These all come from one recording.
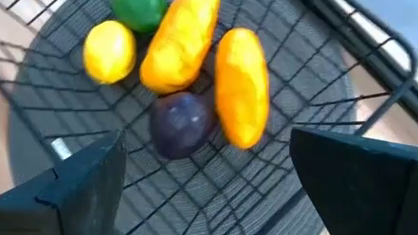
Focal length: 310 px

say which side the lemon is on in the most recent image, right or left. Left.
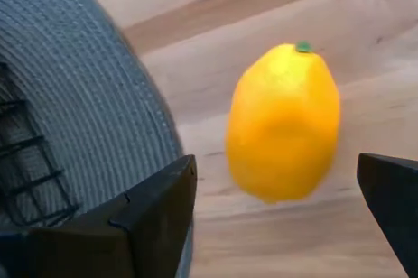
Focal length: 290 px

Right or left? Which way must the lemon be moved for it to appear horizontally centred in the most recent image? Left.
